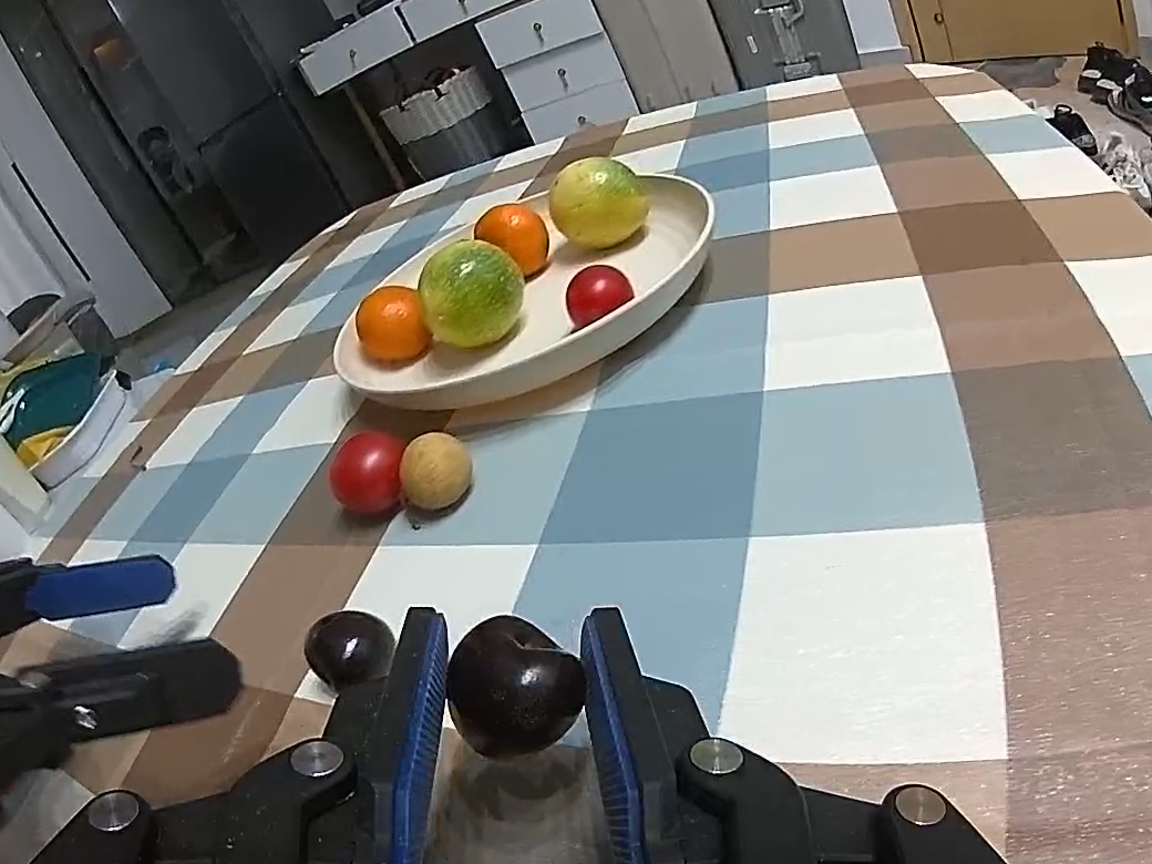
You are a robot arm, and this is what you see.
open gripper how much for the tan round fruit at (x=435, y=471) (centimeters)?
2.5 centimeters
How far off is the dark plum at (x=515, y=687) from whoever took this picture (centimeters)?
11.1 centimeters
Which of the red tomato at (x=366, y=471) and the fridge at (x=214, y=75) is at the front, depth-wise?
the red tomato
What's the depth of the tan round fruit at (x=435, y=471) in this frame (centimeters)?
23.0 centimeters
